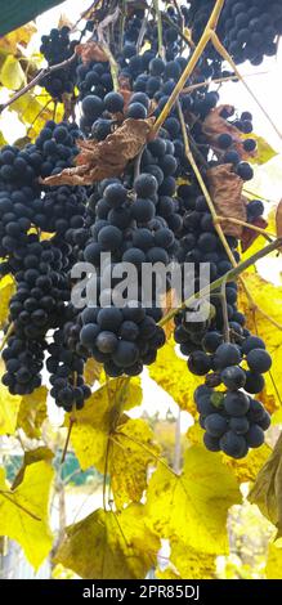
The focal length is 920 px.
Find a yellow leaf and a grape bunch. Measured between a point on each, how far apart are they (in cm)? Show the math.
Yellow leaf: at (115, 439), depth ≈ 102.7 cm
Grape bunch: at (231, 420), depth ≈ 68.1 cm
Difference in the image plane ≈ 11.6 cm
Depth difference = 102.7 - 68.1 = 34.6 cm
Distance = √(difference in the image plane² + depth difference²) = √(11.6² + 34.6²) = 36.5 cm
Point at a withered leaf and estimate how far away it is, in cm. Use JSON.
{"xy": [104, 155], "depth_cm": 70.9}
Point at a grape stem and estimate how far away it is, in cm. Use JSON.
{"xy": [224, 312], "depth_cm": 70.5}
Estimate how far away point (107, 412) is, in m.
1.02
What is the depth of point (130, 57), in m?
0.87
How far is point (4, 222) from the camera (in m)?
0.85
